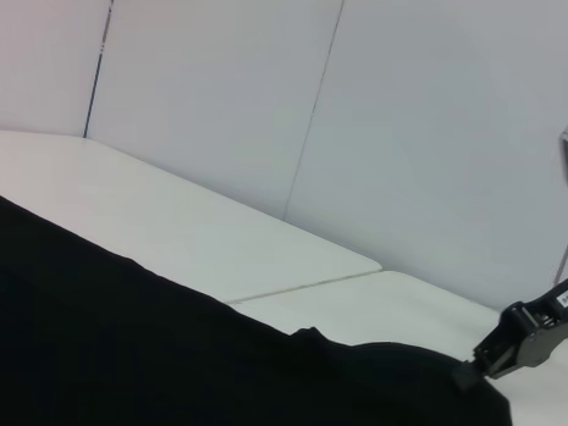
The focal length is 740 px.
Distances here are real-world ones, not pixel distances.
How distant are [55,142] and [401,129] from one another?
19.76 inches

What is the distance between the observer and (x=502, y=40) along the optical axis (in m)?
0.873

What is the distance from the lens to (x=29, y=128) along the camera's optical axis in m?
1.107

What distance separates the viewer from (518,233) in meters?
0.880

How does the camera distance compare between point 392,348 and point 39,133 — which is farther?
point 39,133

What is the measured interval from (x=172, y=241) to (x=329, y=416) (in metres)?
0.355

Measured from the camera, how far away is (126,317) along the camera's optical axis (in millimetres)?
564

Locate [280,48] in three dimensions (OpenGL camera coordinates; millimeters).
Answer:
(-5, 222, -1019)

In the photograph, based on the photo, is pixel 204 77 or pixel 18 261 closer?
pixel 18 261

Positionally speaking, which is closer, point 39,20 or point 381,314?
point 381,314

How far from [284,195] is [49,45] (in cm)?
39.5

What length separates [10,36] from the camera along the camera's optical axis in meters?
1.035

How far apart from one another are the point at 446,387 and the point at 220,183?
58.2 cm

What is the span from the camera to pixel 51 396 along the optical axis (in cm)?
42.9

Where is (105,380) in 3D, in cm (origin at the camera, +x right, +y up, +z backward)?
(-11.1, -10.4, -46.3)

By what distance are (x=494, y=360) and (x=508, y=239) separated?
0.348 metres

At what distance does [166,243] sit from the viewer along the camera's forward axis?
779 mm

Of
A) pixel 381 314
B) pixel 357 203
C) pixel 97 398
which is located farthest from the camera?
pixel 357 203

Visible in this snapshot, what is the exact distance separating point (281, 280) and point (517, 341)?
280mm

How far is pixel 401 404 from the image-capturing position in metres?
0.529

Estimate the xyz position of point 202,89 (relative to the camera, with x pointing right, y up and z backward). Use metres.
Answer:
(-0.117, 0.177, -1.085)

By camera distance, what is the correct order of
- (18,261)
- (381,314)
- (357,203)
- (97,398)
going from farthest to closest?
(357,203)
(381,314)
(18,261)
(97,398)

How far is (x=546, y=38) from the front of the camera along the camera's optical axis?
0.848 metres
